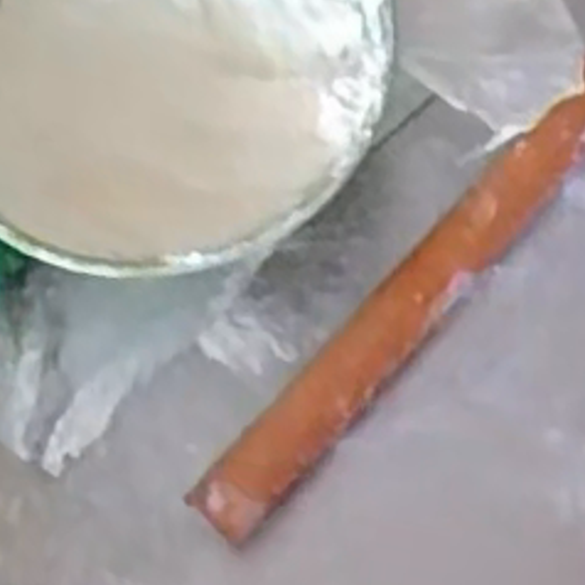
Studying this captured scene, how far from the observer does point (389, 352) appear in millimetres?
512

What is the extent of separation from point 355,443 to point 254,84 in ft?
0.469

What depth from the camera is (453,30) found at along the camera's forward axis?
54.7 cm

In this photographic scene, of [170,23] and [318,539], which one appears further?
[170,23]

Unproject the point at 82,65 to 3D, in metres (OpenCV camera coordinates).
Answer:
(-0.078, -0.085, 0.543)

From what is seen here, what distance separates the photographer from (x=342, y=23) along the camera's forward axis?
1.750ft

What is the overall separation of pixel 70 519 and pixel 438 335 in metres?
0.152

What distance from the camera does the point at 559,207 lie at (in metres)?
0.546

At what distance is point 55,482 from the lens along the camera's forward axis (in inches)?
20.69

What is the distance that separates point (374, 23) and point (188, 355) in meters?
0.142

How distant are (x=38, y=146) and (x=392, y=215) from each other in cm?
13.8

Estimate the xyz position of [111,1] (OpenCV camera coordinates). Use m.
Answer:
(-0.069, -0.111, 0.555)

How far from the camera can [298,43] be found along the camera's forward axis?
54.4 cm

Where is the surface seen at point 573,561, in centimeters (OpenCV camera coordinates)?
(10.1, 9.7, 49.7)

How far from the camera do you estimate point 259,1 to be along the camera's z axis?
553mm

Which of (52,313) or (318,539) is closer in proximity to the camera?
(318,539)

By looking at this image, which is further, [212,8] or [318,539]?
[212,8]

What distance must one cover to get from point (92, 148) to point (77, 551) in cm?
14.7

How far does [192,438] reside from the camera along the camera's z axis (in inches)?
21.03

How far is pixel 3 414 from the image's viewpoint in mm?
540

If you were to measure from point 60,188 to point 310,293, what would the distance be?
0.338 ft
